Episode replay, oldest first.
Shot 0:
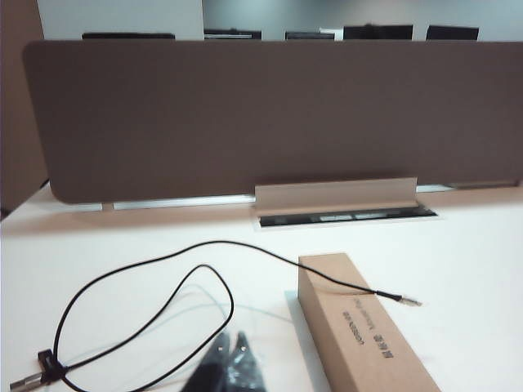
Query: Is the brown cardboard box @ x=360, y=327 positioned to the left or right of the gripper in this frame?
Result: Right
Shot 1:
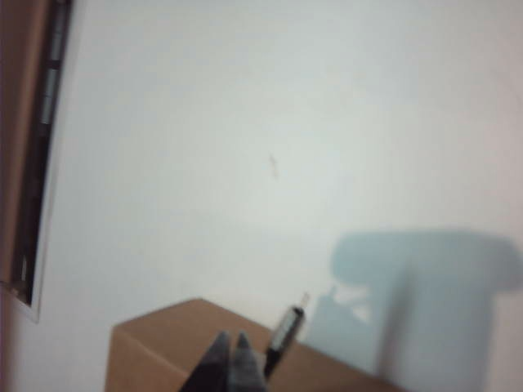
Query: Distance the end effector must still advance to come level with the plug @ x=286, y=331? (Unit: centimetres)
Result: 3.7 centimeters
